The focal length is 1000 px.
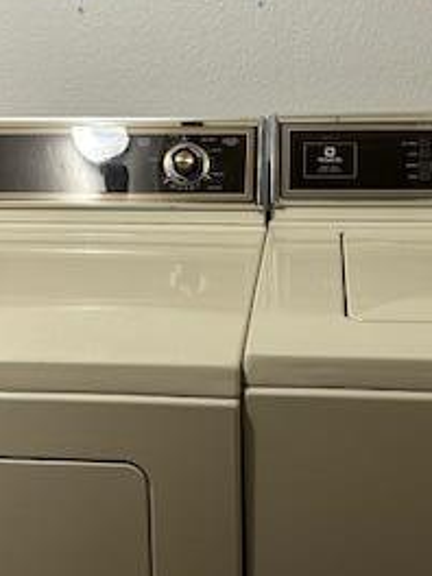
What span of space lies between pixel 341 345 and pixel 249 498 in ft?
0.71

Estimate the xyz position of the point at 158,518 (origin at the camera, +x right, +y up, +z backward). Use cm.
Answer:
(-7, -27, -123)

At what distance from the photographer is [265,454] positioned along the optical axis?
1203mm

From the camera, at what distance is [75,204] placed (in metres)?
1.71

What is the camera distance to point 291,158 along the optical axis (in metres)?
1.70

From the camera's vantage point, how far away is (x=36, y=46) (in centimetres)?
188

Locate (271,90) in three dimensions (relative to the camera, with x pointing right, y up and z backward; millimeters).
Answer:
(104, 369, -1844)

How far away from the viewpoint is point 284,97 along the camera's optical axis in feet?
6.06

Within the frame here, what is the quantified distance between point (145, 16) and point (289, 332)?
87 centimetres

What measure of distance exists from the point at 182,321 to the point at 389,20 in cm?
81

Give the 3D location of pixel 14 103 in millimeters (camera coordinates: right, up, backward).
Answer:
(-393, 358, -1916)

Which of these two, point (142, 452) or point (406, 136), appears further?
point (406, 136)

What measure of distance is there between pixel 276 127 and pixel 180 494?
0.73 metres

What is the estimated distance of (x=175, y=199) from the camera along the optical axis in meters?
1.69

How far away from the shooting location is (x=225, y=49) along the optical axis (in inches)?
72.1

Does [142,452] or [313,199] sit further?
[313,199]

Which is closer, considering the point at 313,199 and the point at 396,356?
the point at 396,356

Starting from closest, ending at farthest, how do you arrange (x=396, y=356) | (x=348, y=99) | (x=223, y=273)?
1. (x=396, y=356)
2. (x=223, y=273)
3. (x=348, y=99)

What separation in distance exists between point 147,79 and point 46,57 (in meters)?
0.20

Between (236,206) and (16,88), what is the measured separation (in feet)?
1.78

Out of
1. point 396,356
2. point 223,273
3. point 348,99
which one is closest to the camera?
point 396,356

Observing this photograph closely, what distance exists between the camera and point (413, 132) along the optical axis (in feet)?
5.52

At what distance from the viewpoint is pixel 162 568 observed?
1.25 meters
